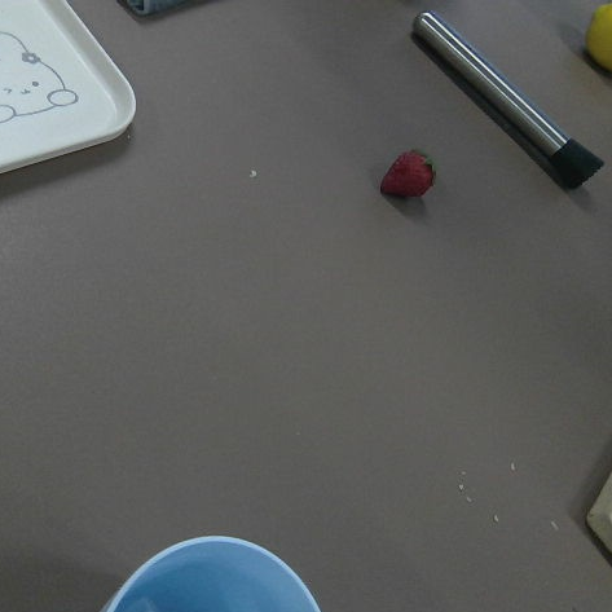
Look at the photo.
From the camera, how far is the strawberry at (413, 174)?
The strawberry at (413, 174) sits about 0.435 metres away.
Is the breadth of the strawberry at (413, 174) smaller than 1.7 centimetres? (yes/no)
no
